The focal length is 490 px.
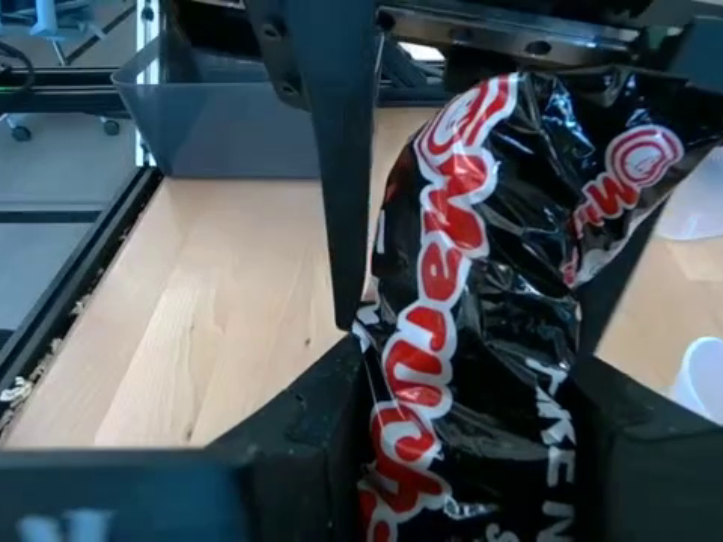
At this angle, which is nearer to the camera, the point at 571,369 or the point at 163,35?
the point at 571,369

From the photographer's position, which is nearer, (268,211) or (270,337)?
(270,337)

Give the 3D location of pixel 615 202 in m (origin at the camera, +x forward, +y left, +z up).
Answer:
(0.085, -0.045, 0.012)

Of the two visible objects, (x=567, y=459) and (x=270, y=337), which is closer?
(x=567, y=459)

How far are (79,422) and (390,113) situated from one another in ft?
1.205

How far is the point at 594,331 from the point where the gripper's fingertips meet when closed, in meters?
0.039

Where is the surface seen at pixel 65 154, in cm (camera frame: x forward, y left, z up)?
(203.6, 121.0, 47.8)

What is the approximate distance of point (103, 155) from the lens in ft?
6.604

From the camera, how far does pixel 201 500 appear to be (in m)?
0.037

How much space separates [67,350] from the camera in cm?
28.4

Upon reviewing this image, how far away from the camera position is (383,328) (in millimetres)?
86

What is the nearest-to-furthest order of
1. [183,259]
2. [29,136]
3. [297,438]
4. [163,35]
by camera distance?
[297,438], [183,259], [163,35], [29,136]

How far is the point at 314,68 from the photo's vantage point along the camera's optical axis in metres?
0.106

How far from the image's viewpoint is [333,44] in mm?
104

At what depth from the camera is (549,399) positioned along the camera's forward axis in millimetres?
73

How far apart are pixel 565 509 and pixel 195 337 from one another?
24.9 cm

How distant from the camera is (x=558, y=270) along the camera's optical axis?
0.080 m

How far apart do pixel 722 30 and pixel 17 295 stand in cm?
171.0

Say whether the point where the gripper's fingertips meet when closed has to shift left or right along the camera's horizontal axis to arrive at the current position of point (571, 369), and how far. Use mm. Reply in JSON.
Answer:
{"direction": "right", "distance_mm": 19}

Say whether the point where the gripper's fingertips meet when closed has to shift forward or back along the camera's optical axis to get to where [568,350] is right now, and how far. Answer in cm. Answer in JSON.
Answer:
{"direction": "back", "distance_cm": 3.1}

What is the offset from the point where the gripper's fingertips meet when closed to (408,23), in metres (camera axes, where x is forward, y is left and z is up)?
(0.014, 0.003, 0.081)

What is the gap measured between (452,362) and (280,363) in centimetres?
20.3

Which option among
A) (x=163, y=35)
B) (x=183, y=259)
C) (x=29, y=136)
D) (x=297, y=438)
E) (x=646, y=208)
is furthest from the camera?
(x=29, y=136)

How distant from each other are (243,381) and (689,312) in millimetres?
260

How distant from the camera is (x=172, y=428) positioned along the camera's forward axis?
24.3cm

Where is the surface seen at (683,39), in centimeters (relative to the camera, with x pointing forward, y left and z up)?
(9.7, -6.6, 4.8)

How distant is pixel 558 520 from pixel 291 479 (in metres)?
0.044
